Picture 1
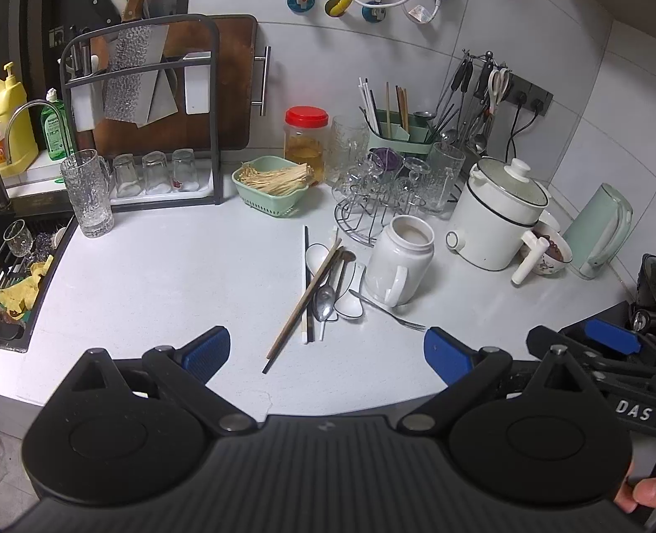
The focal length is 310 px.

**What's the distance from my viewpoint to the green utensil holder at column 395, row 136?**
665 millimeters

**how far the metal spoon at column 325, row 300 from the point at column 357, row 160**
278 millimeters

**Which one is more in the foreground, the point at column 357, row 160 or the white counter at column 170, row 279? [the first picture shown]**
the white counter at column 170, row 279

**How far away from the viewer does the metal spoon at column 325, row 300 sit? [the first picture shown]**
464 millimeters

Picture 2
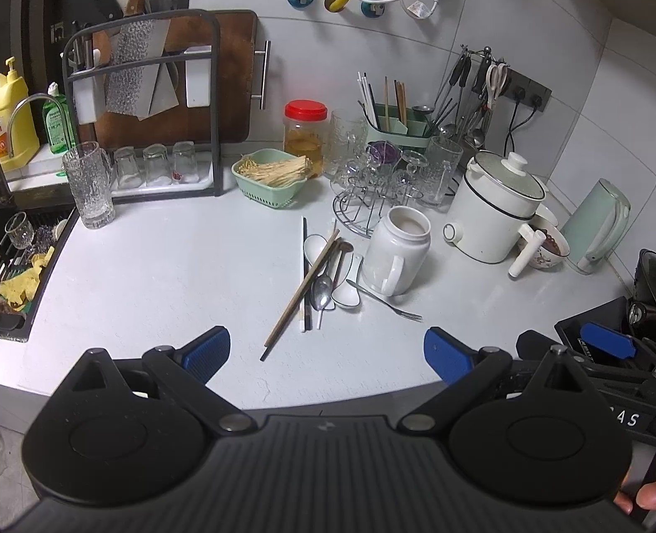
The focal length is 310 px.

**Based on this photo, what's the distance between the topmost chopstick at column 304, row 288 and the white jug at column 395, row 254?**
141 millimeters

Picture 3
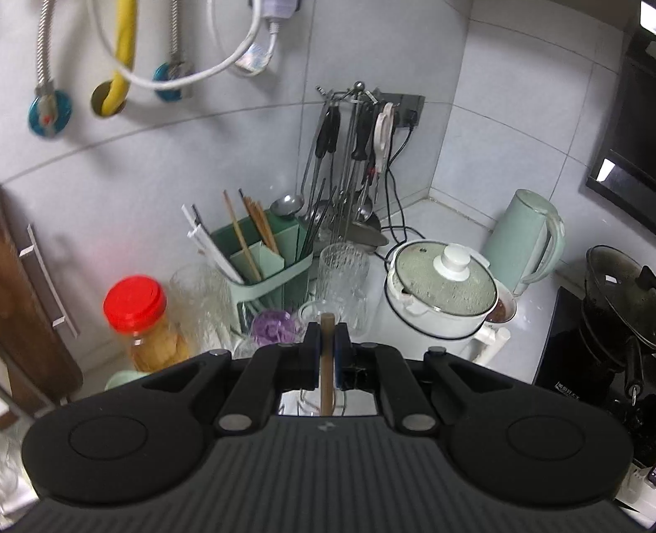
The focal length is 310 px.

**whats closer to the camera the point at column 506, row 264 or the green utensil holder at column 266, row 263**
the green utensil holder at column 266, row 263

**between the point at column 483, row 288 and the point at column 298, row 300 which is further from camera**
the point at column 298, row 300

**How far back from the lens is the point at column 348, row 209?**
571 millimeters

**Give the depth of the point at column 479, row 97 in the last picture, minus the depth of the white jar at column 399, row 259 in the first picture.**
339 millimeters

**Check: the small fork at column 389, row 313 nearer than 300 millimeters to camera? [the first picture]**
nope

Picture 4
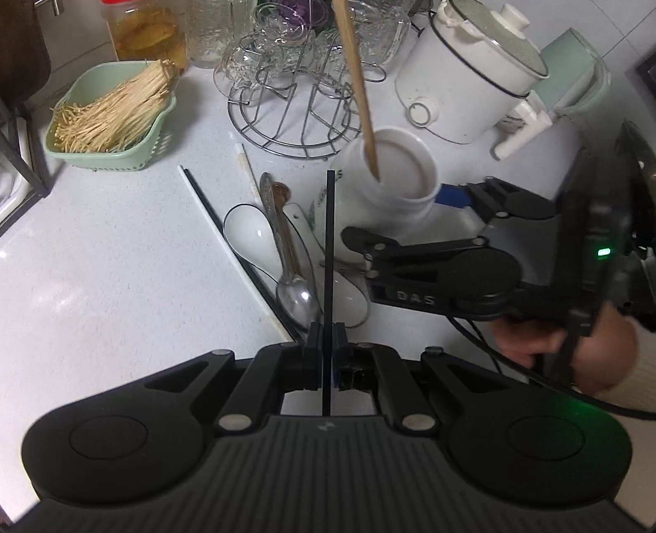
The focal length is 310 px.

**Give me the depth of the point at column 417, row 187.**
230 millimeters

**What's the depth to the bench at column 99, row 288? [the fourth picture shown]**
233 millimeters

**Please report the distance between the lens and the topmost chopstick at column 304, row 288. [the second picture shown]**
461 millimeters

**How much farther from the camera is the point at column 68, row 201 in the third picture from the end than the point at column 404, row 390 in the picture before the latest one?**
429 millimeters

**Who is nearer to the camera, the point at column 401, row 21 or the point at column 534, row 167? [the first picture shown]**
the point at column 401, row 21

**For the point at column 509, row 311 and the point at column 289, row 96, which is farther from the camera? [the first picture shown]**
the point at column 289, row 96

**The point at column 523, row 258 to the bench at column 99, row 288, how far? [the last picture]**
338 millimeters

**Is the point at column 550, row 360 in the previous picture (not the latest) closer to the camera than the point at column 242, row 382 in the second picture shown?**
nope

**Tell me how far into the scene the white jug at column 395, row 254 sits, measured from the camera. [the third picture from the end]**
429 millimeters

